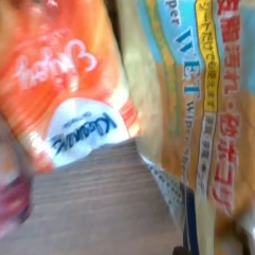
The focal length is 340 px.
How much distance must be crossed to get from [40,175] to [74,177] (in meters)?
0.018

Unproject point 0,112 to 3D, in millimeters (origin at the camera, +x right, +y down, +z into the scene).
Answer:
(-45, -5, 116)

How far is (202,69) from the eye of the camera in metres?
0.111

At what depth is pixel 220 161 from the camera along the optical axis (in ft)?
0.372

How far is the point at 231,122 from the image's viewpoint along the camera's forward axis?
107 millimetres

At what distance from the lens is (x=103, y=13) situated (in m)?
0.125

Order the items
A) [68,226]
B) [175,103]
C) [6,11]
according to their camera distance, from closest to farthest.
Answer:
1. [6,11]
2. [175,103]
3. [68,226]

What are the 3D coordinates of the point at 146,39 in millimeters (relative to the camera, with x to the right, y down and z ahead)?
(6, -31, 127)

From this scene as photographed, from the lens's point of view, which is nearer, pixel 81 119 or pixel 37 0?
pixel 37 0

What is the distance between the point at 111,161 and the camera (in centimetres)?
18.2

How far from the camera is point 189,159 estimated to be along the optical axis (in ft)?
0.408

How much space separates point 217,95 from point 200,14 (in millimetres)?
24

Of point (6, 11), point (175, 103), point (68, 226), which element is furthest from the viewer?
point (68, 226)

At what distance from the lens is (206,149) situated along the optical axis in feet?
0.383

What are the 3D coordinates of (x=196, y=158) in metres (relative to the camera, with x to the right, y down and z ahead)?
(0.023, 0.011, 0.122)

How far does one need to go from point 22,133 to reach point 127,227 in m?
0.112

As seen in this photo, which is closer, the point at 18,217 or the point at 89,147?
the point at 18,217

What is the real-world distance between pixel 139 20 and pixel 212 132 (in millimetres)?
47

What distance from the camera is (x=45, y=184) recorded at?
0.577ft

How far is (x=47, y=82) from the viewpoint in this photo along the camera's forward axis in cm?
12.0

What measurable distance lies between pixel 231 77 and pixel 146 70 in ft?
0.122

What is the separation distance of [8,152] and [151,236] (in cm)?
13.9
